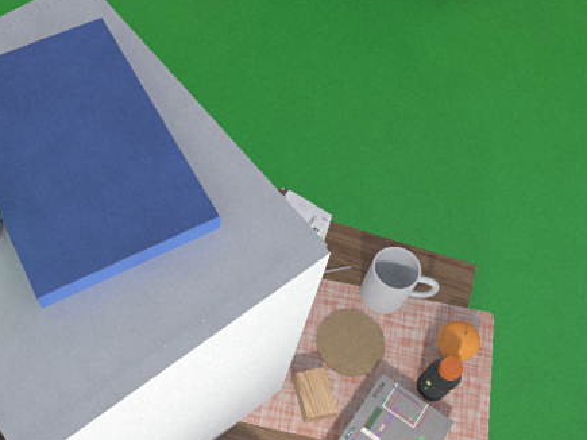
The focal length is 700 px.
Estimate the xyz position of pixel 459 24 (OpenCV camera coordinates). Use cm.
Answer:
(58.4, -69.0, 260.0)

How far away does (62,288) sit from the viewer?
55.4cm

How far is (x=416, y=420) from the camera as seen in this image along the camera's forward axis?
3.213 feet

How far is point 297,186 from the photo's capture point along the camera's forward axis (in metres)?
2.203

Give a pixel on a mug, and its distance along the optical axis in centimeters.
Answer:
[397,276], 111.2 centimeters

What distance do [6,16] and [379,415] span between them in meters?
0.694

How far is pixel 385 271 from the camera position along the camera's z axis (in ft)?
3.664

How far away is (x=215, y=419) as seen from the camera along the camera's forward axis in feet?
2.799

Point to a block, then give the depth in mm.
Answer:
[315, 394], 980 mm

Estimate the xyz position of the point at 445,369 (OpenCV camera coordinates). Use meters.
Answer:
(0.205, 0.202, 0.957)

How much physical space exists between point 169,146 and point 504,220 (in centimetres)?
176.4

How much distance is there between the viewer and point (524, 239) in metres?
2.198

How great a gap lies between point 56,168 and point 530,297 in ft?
5.805

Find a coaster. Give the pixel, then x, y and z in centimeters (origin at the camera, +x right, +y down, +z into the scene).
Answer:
(350, 343), at (8.5, 18.7, 105.8)

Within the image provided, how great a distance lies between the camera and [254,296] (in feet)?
1.938

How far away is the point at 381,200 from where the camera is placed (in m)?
2.212
